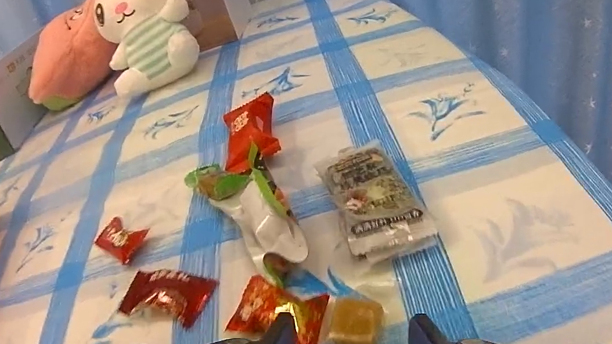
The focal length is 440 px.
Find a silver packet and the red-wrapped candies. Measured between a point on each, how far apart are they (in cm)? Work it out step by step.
Silver packet: pixel (378, 194), depth ≈ 22.6 cm
Red-wrapped candies: pixel (165, 294), depth ≈ 22.1 cm
Offset across the image ≈ 12.8 cm
Depth offset = 22.6 − 22.1 = 0.5 cm
Straight-line distance = √(offset across the image² + depth offset²) = √(12.8² + 0.5²) = 12.8 cm
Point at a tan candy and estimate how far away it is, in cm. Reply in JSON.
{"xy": [355, 322], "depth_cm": 18.9}
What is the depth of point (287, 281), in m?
0.226
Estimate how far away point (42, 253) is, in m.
0.302
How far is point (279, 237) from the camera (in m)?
0.222
